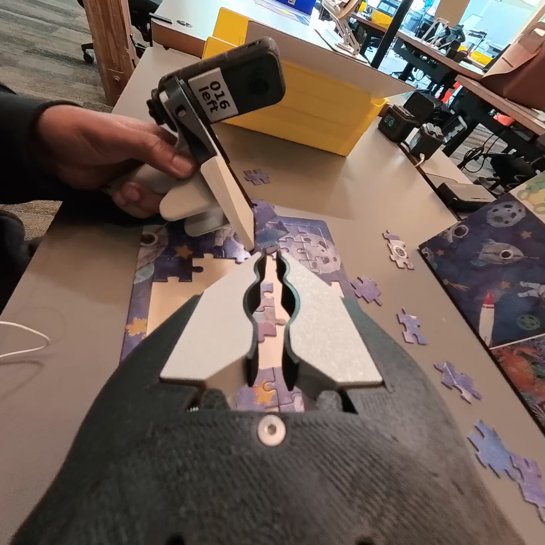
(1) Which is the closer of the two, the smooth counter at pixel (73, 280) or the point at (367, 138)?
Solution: the smooth counter at pixel (73, 280)
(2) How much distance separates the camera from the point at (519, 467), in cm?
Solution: 19.4 cm
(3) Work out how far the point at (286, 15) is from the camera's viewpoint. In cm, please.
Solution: 107.2 cm
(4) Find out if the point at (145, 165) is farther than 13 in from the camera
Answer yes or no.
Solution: no
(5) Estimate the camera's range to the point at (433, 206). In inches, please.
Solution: 17.1 in
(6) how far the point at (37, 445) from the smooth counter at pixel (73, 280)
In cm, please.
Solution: 10.7 cm
